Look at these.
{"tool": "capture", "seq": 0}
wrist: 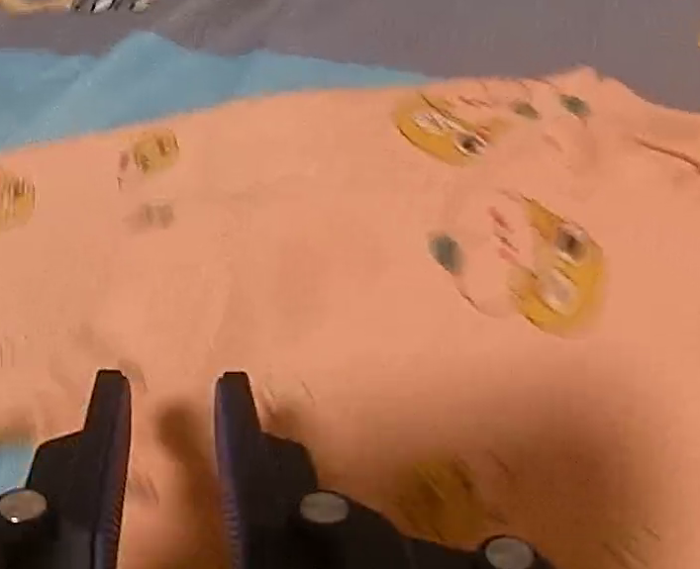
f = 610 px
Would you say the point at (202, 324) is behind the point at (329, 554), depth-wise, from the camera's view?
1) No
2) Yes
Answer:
2
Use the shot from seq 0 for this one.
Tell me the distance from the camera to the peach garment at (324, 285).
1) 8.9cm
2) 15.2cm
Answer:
2
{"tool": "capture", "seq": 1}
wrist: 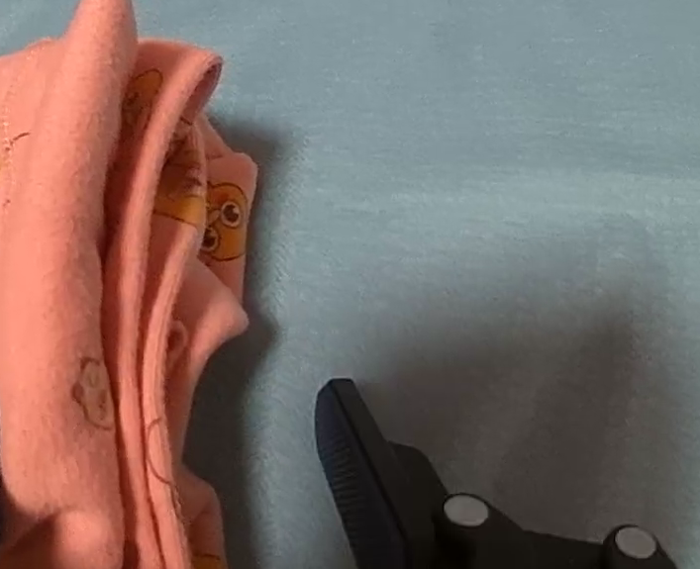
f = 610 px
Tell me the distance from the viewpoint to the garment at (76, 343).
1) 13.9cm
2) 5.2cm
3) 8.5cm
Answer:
3
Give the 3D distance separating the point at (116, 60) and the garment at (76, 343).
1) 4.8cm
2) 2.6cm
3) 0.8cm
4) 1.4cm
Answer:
1
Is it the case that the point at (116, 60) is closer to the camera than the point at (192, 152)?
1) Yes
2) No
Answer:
1
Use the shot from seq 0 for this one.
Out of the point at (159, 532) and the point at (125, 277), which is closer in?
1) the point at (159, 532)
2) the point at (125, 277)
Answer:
1
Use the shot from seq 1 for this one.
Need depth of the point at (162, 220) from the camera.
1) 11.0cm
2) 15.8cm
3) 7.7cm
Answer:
1
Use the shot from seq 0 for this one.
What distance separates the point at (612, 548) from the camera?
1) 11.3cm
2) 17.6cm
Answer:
1
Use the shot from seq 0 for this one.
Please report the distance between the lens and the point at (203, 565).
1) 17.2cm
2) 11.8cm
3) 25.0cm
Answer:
2
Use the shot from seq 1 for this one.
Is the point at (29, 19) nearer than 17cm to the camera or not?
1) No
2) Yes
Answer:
1
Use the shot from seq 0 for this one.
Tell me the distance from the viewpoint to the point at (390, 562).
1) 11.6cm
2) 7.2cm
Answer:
2
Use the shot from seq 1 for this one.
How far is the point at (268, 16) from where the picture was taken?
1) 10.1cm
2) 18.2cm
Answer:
2
